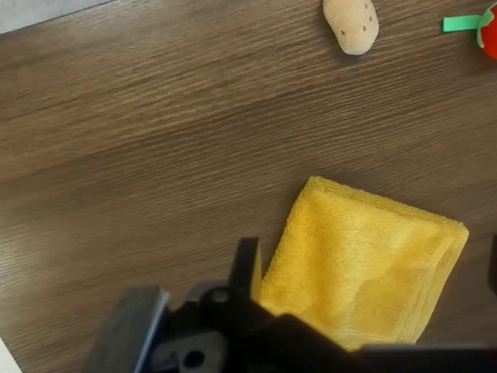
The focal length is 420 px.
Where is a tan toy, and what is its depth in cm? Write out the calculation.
Location: (353, 26)
Edge pixels: (329, 26), (379, 26)
Span in pixels = 379 - 329 = 50 px
Actual span ≈ 3.9 cm
Depth = focal length × actual span / span in pixels = 420 × 3.9 / 50 = 32.8 cm
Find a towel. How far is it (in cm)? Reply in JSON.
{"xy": [363, 262], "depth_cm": 41.3}
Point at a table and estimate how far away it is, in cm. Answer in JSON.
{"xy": [166, 171], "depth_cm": 37.5}
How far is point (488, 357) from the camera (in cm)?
9.1
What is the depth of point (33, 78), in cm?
33.9
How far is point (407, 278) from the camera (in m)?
0.43
